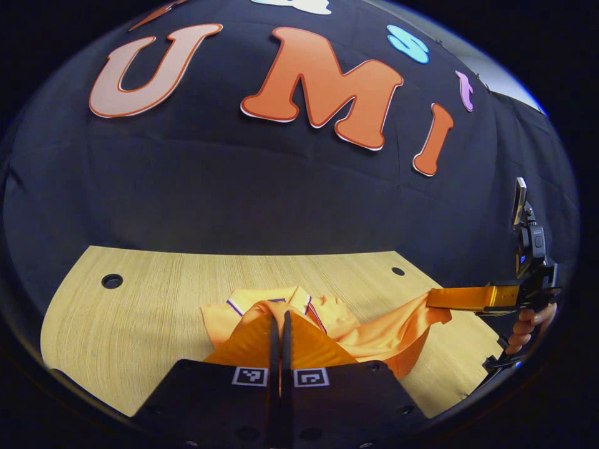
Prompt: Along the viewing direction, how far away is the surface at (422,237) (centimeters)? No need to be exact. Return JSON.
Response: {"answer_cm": 81}

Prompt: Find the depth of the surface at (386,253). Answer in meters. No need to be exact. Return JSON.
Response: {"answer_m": 0.75}

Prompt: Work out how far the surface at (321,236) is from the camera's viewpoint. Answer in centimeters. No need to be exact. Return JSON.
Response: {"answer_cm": 59}

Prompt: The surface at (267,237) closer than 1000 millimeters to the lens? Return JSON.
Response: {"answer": true}

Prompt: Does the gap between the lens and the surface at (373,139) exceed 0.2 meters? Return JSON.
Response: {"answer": true}

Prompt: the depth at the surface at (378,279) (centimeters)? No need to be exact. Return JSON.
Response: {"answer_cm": 56}

